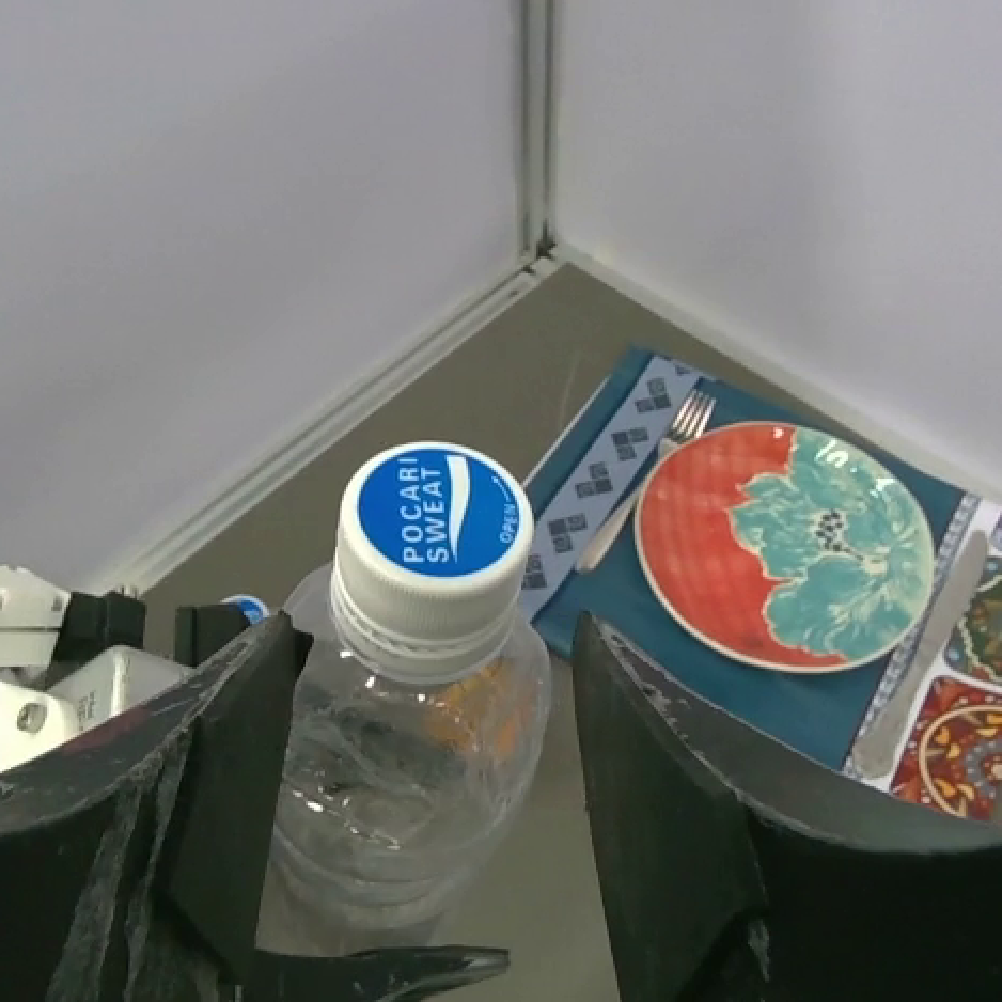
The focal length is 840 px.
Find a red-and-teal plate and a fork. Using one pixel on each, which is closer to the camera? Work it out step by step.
Red-and-teal plate: pixel (785, 545), depth ≈ 64.3 cm
Fork: pixel (691, 421), depth ≈ 72.0 cm
Compare the depths: 64.3 < 72.0
Closer to the camera: red-and-teal plate
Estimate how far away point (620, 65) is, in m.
0.695
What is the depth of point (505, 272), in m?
0.890
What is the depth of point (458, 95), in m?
0.707
